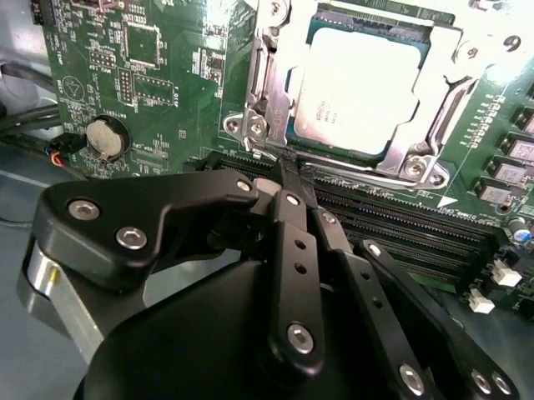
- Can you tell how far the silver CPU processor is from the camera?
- 12.5 centimeters
